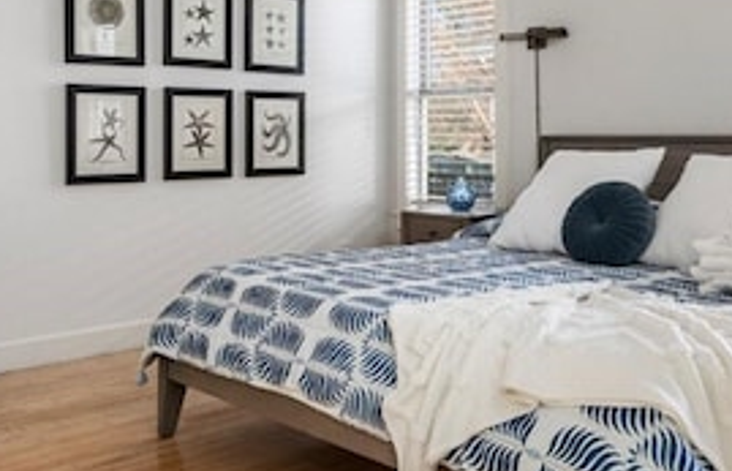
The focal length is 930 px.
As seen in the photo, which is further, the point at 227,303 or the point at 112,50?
the point at 112,50

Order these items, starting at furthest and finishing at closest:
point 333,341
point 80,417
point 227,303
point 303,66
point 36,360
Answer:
point 303,66 → point 36,360 → point 80,417 → point 227,303 → point 333,341

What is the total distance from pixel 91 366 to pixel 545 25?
9.57ft

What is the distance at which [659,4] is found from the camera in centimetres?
442

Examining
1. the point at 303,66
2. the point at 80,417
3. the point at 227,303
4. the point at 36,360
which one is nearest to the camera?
the point at 227,303

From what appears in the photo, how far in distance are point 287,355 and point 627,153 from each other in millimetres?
1974

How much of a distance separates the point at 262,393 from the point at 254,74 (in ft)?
8.87

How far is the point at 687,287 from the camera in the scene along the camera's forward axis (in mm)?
2985

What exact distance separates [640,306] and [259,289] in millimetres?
1276

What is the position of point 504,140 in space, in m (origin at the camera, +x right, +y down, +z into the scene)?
(0.80, -0.54, 5.22)

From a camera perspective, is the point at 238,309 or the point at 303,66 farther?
the point at 303,66

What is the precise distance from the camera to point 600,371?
6.60ft

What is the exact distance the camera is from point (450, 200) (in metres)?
5.14

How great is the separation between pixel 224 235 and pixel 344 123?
41.9 inches

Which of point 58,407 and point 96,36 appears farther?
point 96,36

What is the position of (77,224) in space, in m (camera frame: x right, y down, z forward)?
(-1.43, -0.06, 4.76)

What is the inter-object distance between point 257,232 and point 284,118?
68cm

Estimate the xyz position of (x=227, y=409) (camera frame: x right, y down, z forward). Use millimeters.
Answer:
(-564, 718, 3906)

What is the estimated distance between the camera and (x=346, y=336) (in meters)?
2.67

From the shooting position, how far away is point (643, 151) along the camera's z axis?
13.4 ft

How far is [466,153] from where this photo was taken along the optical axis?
5.54m

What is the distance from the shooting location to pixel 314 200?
5.63m

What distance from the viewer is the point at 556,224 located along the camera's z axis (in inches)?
151
